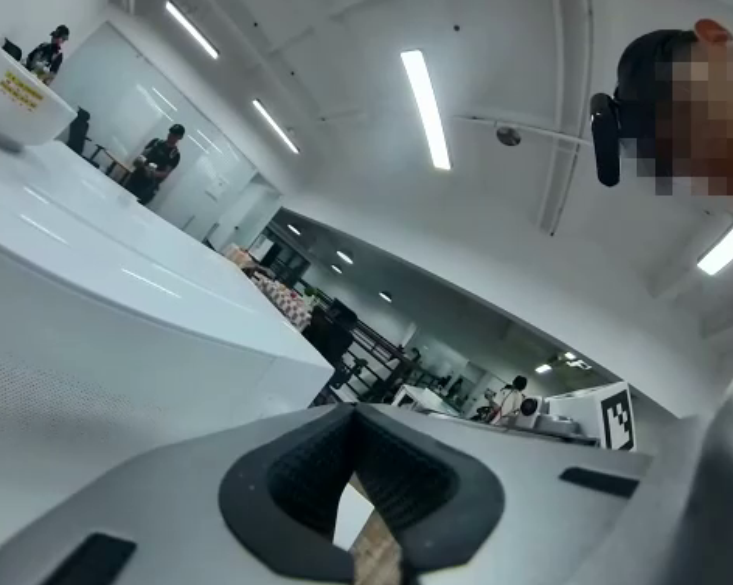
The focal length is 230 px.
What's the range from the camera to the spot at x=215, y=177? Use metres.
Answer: 3.982 m
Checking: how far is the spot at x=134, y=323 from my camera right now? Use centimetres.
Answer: 10.5 cm
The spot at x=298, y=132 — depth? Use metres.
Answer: 4.491 m
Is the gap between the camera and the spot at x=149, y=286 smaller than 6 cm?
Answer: no
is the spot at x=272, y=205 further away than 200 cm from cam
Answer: yes
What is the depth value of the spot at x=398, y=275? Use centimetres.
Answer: 499.1 cm
